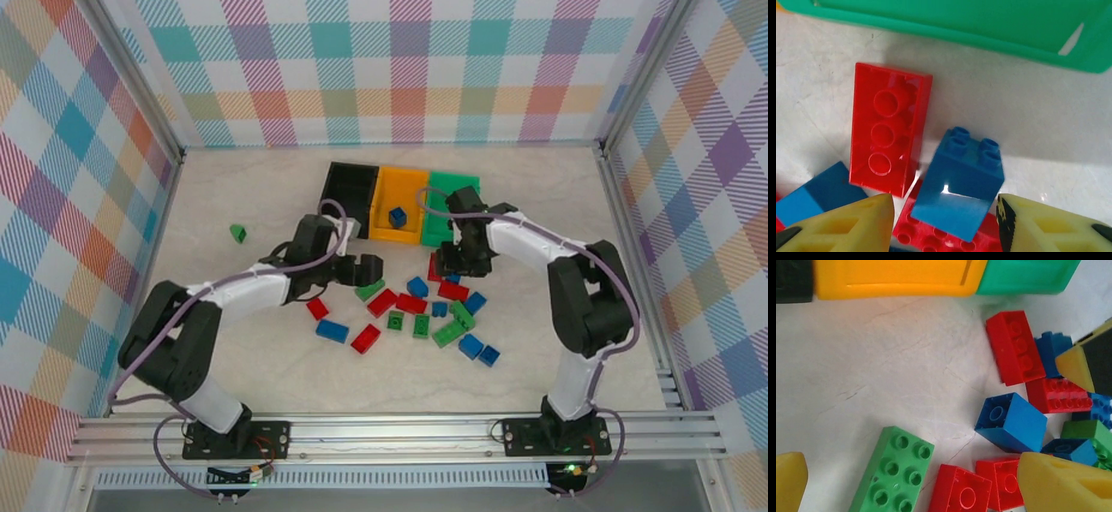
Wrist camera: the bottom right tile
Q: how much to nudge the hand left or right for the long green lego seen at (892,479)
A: left 1.1 centimetres
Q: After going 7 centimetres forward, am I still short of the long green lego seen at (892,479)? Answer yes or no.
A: no
